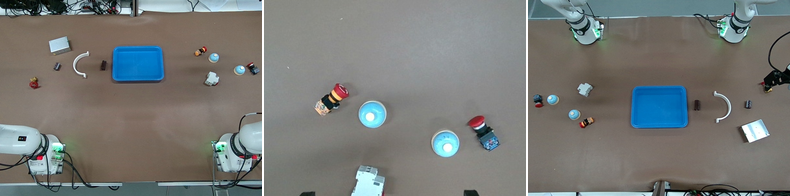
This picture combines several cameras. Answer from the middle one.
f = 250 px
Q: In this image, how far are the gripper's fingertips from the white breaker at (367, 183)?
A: ~44.0 centimetres.
